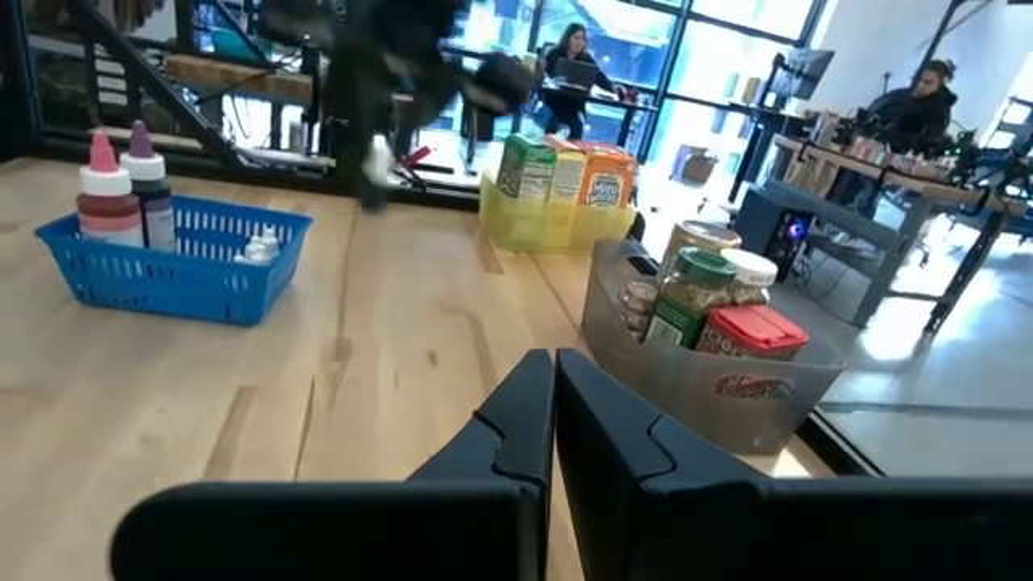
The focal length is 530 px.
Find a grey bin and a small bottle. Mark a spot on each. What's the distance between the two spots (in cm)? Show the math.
Grey bin: at (672, 373), depth ~ 33.4 cm
Small bottle: at (105, 202), depth ~ 34.8 cm
Gap in the image plane ~ 39.1 cm
Depth gap = 34.8 - 33.4 = 1.4 cm
Straight-line distance = sqrt(gap in the image plane**2 + depth gap**2) = sqrt(39.1**2 + 1.4**2) = 39.1 cm
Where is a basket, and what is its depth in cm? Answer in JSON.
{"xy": [188, 283], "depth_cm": 36.4}
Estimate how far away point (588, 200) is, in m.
0.648
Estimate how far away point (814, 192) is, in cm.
354.8
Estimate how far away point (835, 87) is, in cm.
375.1
